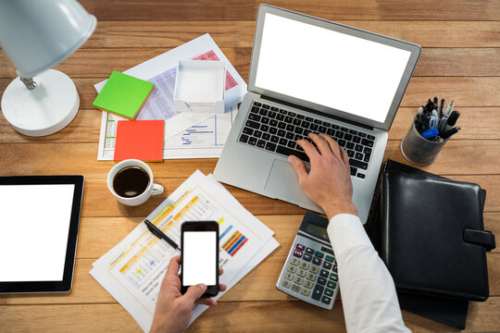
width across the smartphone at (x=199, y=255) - 63 mm
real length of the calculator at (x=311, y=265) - 159 mm
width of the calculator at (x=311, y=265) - 93 mm
